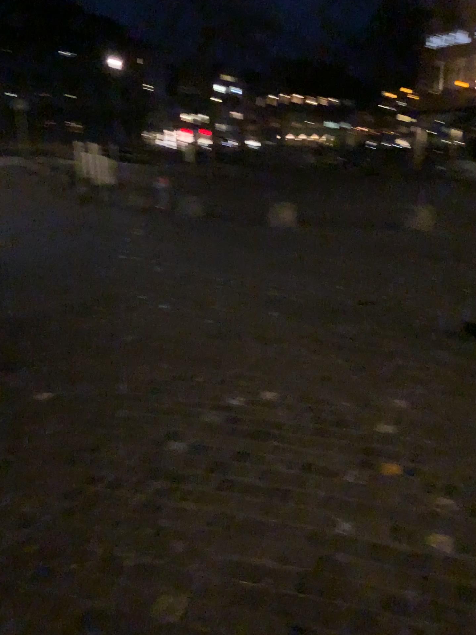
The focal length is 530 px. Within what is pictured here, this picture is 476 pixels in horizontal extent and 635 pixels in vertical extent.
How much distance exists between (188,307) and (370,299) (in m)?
1.55

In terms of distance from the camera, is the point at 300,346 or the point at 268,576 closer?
the point at 268,576

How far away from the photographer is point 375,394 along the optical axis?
281 cm

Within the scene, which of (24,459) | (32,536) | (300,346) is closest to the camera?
(32,536)

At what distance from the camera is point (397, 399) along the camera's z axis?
2.74 metres

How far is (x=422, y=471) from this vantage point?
2158 mm

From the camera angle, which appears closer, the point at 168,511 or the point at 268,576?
the point at 268,576

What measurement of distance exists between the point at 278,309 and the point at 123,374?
157 centimetres

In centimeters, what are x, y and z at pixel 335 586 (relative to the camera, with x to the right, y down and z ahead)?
(29, 81, 160)

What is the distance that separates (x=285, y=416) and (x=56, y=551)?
4.03ft

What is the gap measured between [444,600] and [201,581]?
0.72m

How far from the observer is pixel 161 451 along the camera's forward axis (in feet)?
7.78

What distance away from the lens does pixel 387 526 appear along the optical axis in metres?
1.85

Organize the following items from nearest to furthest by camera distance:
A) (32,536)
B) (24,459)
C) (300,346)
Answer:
(32,536) → (24,459) → (300,346)

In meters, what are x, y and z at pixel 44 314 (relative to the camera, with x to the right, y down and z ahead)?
(-1.60, -0.02, 4.36)

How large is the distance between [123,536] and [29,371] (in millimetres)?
1752

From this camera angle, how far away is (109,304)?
15.0 feet

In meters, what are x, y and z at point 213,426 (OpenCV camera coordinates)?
(-0.12, 0.53, 2.57)

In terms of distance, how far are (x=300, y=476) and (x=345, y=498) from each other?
22cm

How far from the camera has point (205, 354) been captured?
345cm

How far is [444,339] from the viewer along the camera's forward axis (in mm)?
3524

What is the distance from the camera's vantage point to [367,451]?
90.5 inches
